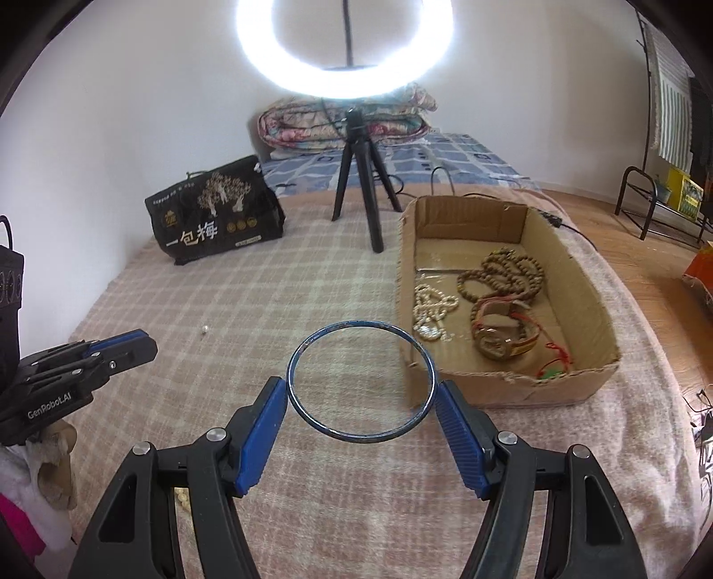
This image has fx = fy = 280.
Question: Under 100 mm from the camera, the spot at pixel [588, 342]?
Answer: no

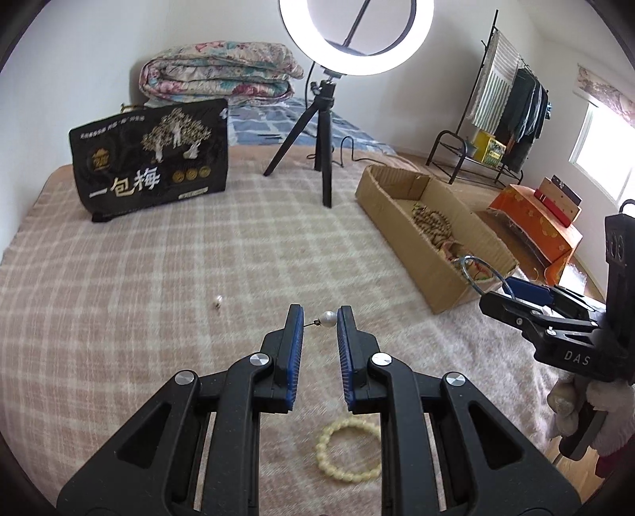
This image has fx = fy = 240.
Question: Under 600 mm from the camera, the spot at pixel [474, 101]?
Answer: no

